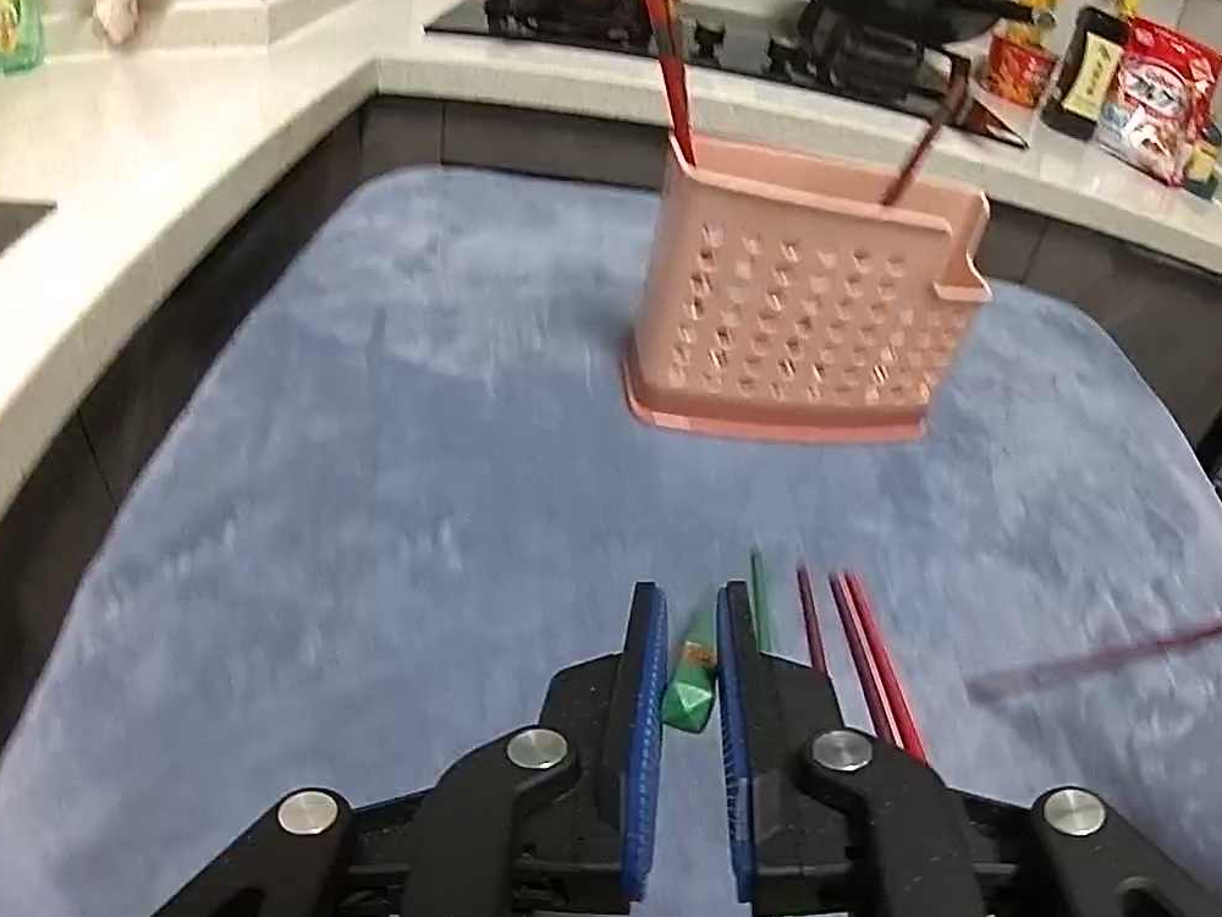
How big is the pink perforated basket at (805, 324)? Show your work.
Real size ~ 15.9 cm
Edges: (786, 441), (839, 159)
Size in the image = sqrt((839 - 786)**2 + (441 - 159)**2) = 287 px
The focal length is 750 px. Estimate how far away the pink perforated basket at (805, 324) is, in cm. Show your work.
Depth = focal length * real size / size in the image = 750 * 15.9 / 287 = 41.6 cm
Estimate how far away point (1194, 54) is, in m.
0.897
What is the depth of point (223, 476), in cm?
31.0
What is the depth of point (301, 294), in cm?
42.9
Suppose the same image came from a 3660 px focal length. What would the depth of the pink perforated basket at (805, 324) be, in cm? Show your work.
Depth = focal length * real size / size in the image = 3660 * 15.9 / 287 = 202.8 cm
